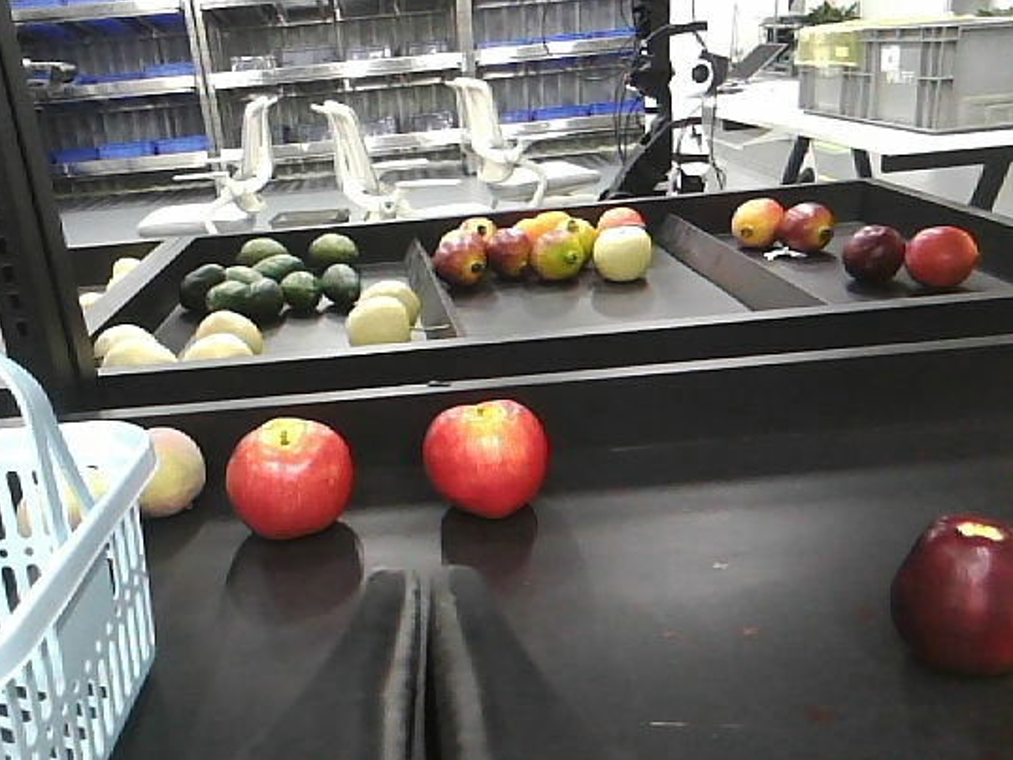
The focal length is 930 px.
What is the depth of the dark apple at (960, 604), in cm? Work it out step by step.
True size: about 8.4 cm
Opposite edges: (960, 515), (960, 672)
Size in the image = 672 - 515 = 157 px
Distance = focal length * true size / size in the image = 930 * 8.4 / 157 = 49.8 cm
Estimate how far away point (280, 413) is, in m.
0.820
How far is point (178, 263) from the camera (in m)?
1.459
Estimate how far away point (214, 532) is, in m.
0.755
